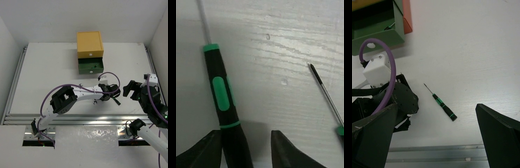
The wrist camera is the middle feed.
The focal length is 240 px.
please estimate depth for the black-and-green screwdriver at 226,130

14.4 cm.

I'd like the distance from the camera to the surface at 335,53.

15.8 cm.

For this image, determine the depth of the surface at 306,23.

15.3 cm.

Need the farther of the surface at 270,77 and the surface at 281,140 from the camera.

The surface at 270,77.

How much is the distance from the black-and-green screwdriver at 226,130 to the surface at 281,140?

4.0 cm.

Next, the distance between the surface at 335,53 and the surface at 268,119.

6.2 cm.

